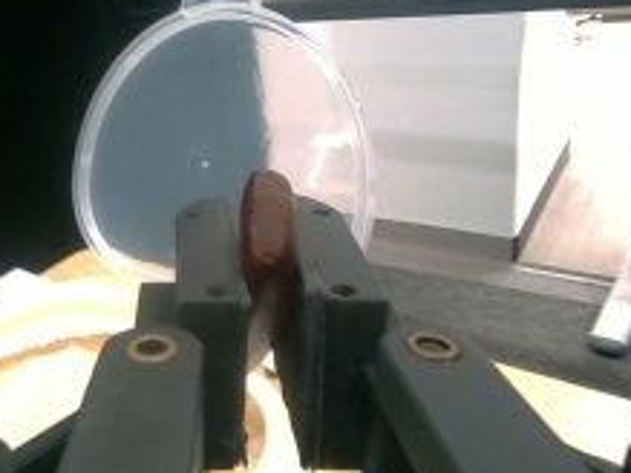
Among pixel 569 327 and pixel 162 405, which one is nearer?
pixel 162 405

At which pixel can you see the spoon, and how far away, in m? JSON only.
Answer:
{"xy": [266, 226], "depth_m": 0.095}

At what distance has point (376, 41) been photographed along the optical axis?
1.845 metres

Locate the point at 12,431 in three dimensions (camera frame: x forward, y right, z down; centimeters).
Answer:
(23.7, -12.1, 7.9)

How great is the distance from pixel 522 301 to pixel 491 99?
55.2 cm

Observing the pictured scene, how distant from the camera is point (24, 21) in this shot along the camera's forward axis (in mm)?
1295

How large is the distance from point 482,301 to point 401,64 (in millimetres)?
696

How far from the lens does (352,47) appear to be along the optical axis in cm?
187.6

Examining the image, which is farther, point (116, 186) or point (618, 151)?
point (618, 151)

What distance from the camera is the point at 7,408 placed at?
9.85 inches

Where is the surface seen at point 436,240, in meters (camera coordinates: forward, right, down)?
(2.058, 0.364, 0.011)

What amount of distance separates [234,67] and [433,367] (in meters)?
0.218

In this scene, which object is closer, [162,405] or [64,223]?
[162,405]

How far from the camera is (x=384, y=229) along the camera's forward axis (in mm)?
2116

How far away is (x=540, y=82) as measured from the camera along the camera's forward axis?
1927mm

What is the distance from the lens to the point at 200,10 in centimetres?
26.8

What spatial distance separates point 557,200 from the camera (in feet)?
7.606

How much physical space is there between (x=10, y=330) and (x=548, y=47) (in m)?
1.929
